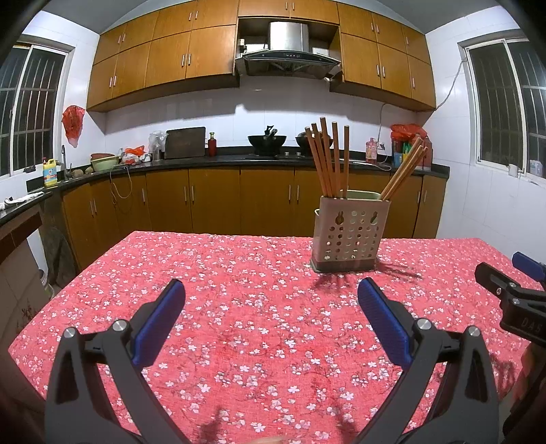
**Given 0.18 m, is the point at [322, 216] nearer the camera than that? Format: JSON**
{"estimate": false}

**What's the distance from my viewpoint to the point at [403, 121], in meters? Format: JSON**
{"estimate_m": 1.81}

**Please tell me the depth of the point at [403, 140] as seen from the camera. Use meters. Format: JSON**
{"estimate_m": 1.74}

